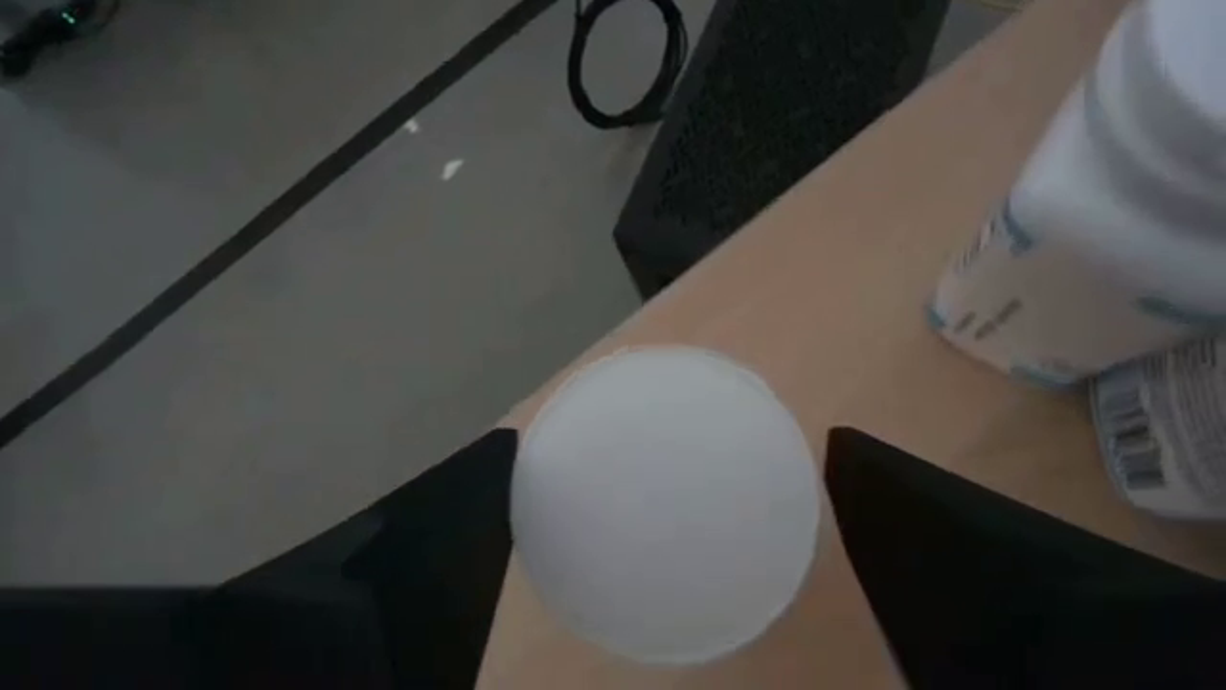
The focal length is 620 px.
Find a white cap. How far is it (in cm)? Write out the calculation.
Pixel: (665, 495)
Edges: (512, 505), (818, 505)
Apparent size = 818 − 512 = 306 px
Physical size ≈ 4.2 cm
Distance from the camera = focal length × physical size ÷ apparent size = 620 × 4.2 ÷ 306 = 8.5 cm
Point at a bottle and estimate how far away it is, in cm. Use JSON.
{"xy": [1083, 286], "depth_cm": 9.9}
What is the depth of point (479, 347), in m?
1.260
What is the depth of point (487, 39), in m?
1.469
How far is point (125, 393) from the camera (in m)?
1.421
